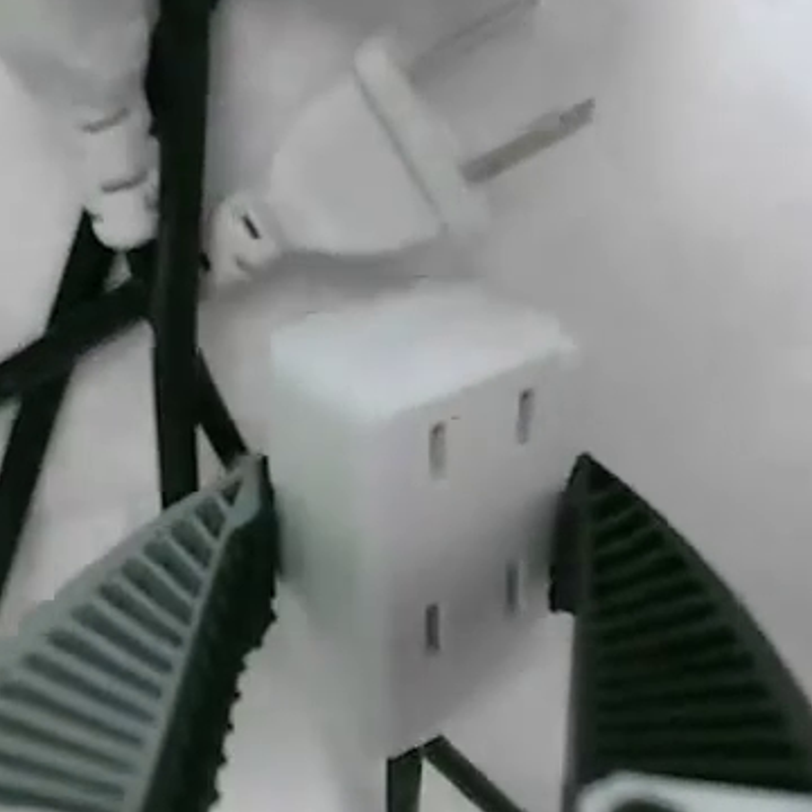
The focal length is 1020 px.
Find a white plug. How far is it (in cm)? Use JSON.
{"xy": [420, 418], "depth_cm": 9.5}
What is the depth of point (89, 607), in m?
0.096
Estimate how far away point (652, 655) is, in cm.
8.9
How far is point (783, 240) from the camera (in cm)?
11.7
